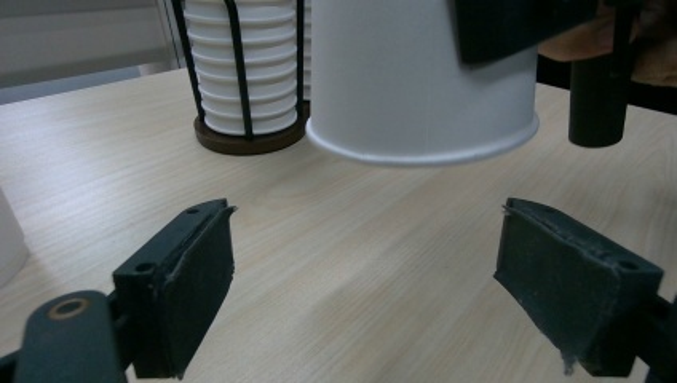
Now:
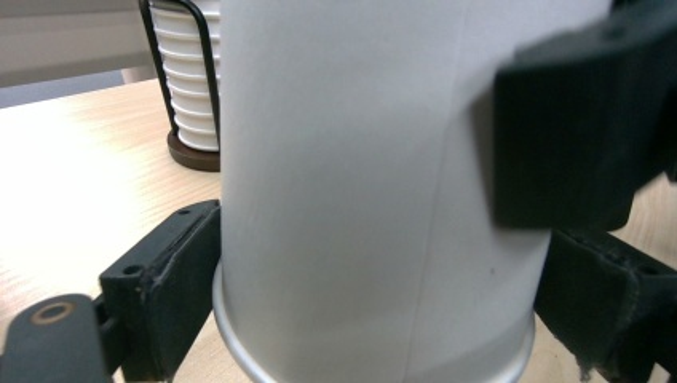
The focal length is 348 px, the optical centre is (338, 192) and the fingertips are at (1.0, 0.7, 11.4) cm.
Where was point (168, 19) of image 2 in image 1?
[198, 4]
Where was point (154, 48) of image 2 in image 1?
[182, 35]
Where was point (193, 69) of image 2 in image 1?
[222, 53]
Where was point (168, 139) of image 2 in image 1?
[195, 125]
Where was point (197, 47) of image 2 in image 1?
[226, 31]
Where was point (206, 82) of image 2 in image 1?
[235, 66]
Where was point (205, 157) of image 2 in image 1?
[233, 141]
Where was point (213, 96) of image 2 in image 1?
[241, 80]
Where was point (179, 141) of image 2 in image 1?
[206, 126]
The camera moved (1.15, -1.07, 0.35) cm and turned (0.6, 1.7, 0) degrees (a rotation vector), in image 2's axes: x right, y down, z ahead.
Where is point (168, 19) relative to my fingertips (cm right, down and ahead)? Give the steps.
Match in image 1: (198, 4)
Lens distortion: small
Corrected for the turn = (198, 4) rotated by (-0.6, -1.7, 0) degrees = (187, 6)
Parallax in x = 187 − 168 = 19 px
Pixels from centre = 187 − 338 = -151 px
Depth = (focal length × move right − pixels from centre × move ahead) / parallax = (348 × 1.15 − (-151) × 0.35) / 19 = (400.2 − (-52.85)) / 19 = 453.05 / 19 = 23.8 cm
Right of the camera = (x − centre x) × depth / focal length = (168 − 338) × 23.8 / 348 = -11.6 cm
Down from the camera = (y − centre y) × depth / focal length = (19 − 192) × 23.8 / 348 = -11.8 cm
Offset = (right, down, depth) − fingertips = (-11.6, -11.8, 23.8) − (1.0, 0.7, 11.4) = (-12.6, -12.5, 12.4) cm
Between the fingers? no
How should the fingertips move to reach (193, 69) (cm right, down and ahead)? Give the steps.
Match in image 1: (222, 53)
Lens distortion: small
Corrected for the turn = (222, 53) rotated by (-0.6, -1.7, 0) degrees = (211, 56)
Parallax in x = 211 − 193 = 18 px
Pixels from centre = 211 − 338 = -127 px
Depth = (focal length × move right − pixels from centre × move ahead) / parallax = (348 × 1.15 − (-127) × 0.35) / 18 = (400.2 − (-44.45)) / 18 = 444.65 / 18 = 24.7 cm
Right of the camera = (x − centre x) × depth / focal length = (193 − 338) × 24.7 / 348 = -10.3 cm
Down from the camera = (y − centre y) × depth / focal length = (69 − 192) × 24.7 / 348 = -8.7 cm
Offset = (right, down, depth) − fingertips = (-10.3, -8.7, 24.7) − (1.0, 0.7, 11.4) = (-11.3, -9.4, 13.3) cm
Between the fingers? no
